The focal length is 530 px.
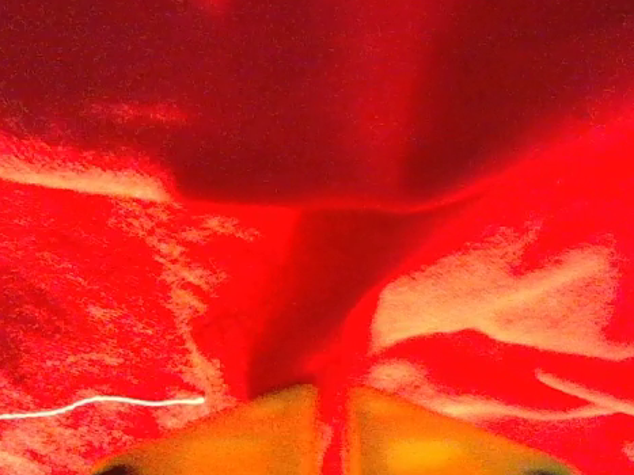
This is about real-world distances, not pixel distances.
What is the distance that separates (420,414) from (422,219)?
3.3cm

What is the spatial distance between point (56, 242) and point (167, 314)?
0.023 m

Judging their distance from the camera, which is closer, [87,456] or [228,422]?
[228,422]

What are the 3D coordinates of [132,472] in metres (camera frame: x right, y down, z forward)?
(-0.022, 0.028, 0.063)

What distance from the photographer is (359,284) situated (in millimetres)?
93

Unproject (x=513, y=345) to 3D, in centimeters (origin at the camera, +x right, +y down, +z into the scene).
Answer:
(4.0, 2.2, 10.8)

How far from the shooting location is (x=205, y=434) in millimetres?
72

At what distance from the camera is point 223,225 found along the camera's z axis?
8.9 cm

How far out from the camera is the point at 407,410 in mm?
79

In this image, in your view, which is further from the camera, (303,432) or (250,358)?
(250,358)

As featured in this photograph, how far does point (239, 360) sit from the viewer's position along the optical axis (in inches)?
3.94

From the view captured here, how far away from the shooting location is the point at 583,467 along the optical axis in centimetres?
12.6

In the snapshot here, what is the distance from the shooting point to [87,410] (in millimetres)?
104

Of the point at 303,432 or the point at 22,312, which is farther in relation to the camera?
the point at 22,312

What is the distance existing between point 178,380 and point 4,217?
43 millimetres

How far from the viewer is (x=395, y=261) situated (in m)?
0.093

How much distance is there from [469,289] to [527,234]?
1.5 centimetres

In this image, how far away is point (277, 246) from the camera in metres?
0.091

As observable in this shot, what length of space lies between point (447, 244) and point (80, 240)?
64 mm

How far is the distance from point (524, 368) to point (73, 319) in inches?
3.53

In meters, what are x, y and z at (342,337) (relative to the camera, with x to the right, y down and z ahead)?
(0.005, 0.018, 0.097)
